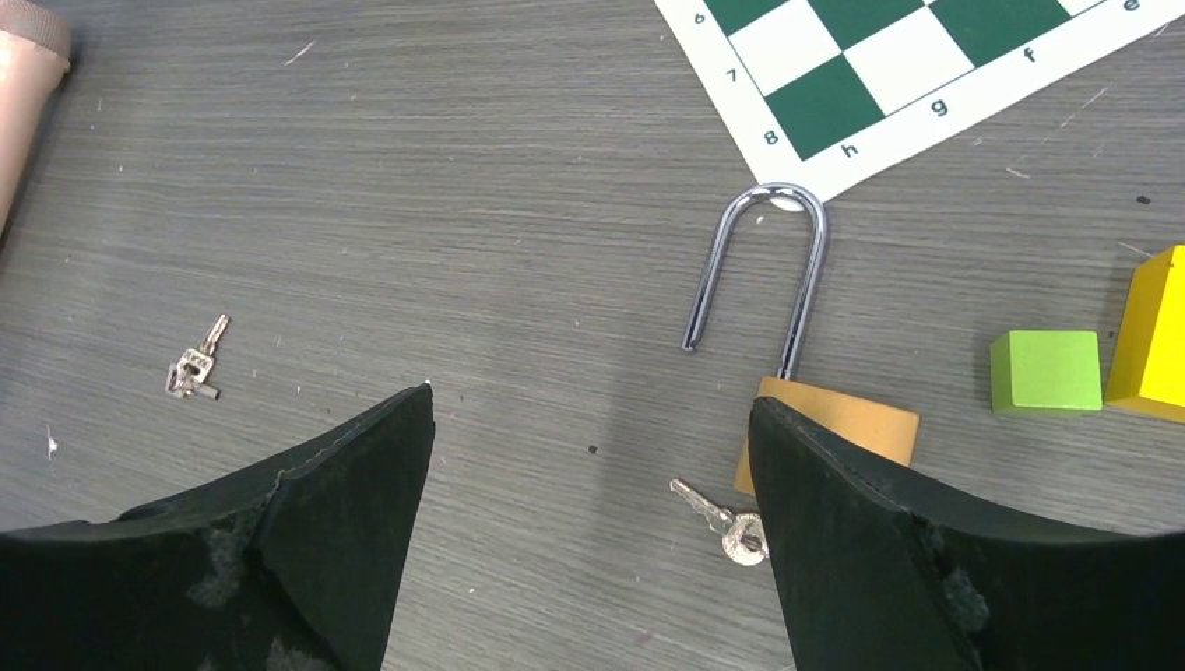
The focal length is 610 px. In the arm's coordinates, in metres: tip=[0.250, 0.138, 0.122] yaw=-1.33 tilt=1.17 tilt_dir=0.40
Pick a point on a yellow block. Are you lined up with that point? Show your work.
Yellow block: at (1153, 336)
Spot straight below the gripper: (681, 443)
Error right in the image ≈ 0.154 m
Error up in the image ≈ 0.026 m
Image right, in the arm's axes = (cos(yaw), sin(yaw)) = (cos(-1.33), sin(-1.33)) = (0.238, -0.971)
Image up, in the arm's axes = (-sin(yaw), cos(yaw)) = (0.971, 0.238)
Move = error right * image right + error up * image up = 0.154 * (0.238, -0.971) + 0.026 * (0.971, 0.238) = (0.062, -0.143) m
Target = tip + move = (0.250, 0.138) + (0.062, -0.143) = (0.312, -0.005) m
Length of the move = sqrt(0.062^2 + (-0.143)^2) = 0.156 m
Lined up (within 0.02 m)? 0.156 >= 0.02, so no
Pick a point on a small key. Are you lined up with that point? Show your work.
Small key: at (716, 517)
Spot straight below the gripper: (681, 443)
Error right in the image ≈ 0.012 m
Error up in the image ≈ -0.029 m
Image right, in the arm's axes = (cos(yaw), sin(yaw)) = (cos(-1.33), sin(-1.33)) = (0.238, -0.971)
Image up, in the arm's axes = (-sin(yaw), cos(yaw)) = (0.971, 0.238)
Move = error right * image right + error up * image up = 0.012 * (0.238, -0.971) + (-0.029) * (0.971, 0.238) = (-0.025, -0.019) m
Target = tip + move = (0.250, 0.138) + (-0.025, -0.019) = (0.225, 0.119) m
Length of the move = sqrt((-0.025)^2 + (-0.019)^2) = 0.031 m
Lined up (within 0.02 m)? 0.031 >= 0.02, so no
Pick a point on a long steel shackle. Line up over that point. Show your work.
Long steel shackle: at (812, 277)
Spot straight below the gripper: (681, 443)
Error right in the image ≈ 0.056 m
Error up in the image ≈ 0.062 m
Image right, in the arm's axes = (cos(yaw), sin(yaw)) = (cos(-1.33), sin(-1.33)) = (0.238, -0.971)
Image up, in the arm's axes = (-sin(yaw), cos(yaw)) = (0.971, 0.238)
Move = error right * image right + error up * image up = 0.056 * (0.238, -0.971) + 0.062 * (0.971, 0.238) = (0.074, -0.040) m
Target = tip + move = (0.250, 0.138) + (0.074, -0.040) = (0.324, 0.098) m
Length of the move = sqrt(0.074^2 + (-0.040)^2) = 0.084 m
Lined up already (within 0.02 m)? 0.084 >= 0.02, so no
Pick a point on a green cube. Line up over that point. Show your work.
Green cube: at (1048, 371)
Spot straight below the gripper: (681, 443)
Error right in the image ≈ 0.125 m
Error up in the image ≈ 0.017 m
Image right, in the arm's axes = (cos(yaw), sin(yaw)) = (cos(-1.33), sin(-1.33)) = (0.238, -0.971)
Image up, in the arm's axes = (-sin(yaw), cos(yaw)) = (0.971, 0.238)
Move = error right * image right + error up * image up = 0.125 * (0.238, -0.971) + 0.017 * (0.971, 0.238) = (0.046, -0.117) m
Target = tip + move = (0.250, 0.138) + (0.046, -0.117) = (0.296, 0.021) m
Length of the move = sqrt(0.046^2 + (-0.117)^2) = 0.126 m
Lined up already (within 0.02 m)? 0.126 >= 0.02, so no
